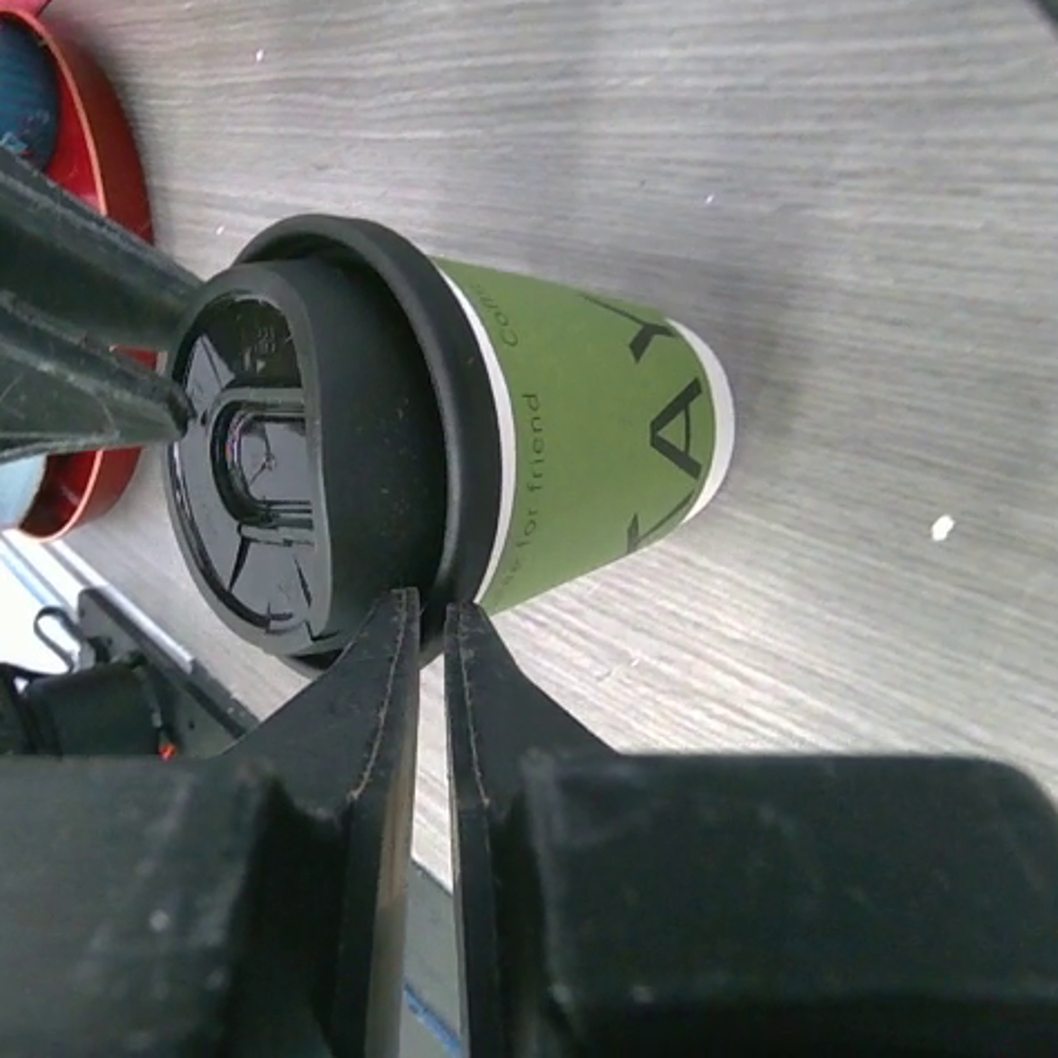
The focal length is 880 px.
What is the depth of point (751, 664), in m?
0.223
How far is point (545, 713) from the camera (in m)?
0.094
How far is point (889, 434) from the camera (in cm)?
19.2
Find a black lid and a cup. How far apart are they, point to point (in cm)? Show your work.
Black lid: pixel (347, 489), depth ≈ 13.4 cm
Cup: pixel (492, 434), depth ≈ 13.9 cm
Offset in the image plane ≈ 2.4 cm
Depth offset = 13.9 − 13.4 = 0.5 cm
Total distance = √(offset in the image plane² + depth offset²) = √(2.4² + 0.5²) = 2.5 cm
